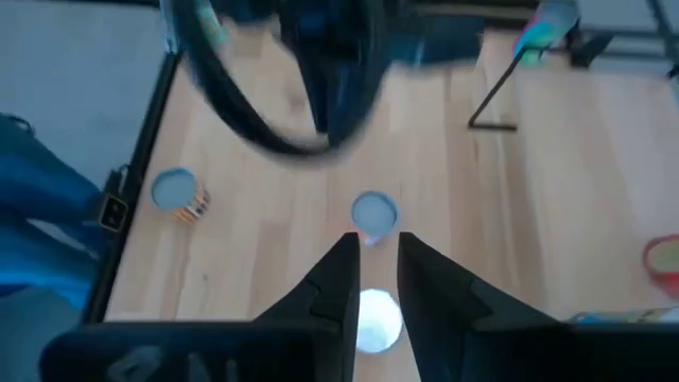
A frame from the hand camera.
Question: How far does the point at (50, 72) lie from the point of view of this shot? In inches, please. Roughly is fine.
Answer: 66

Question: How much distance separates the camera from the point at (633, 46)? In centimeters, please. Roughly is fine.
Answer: 64

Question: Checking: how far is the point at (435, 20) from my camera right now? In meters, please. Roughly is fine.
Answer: 0.16

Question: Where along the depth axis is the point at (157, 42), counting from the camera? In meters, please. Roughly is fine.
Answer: 1.74

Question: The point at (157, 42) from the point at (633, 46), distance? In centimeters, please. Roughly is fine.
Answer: 192

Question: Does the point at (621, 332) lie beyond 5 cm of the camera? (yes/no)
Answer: no

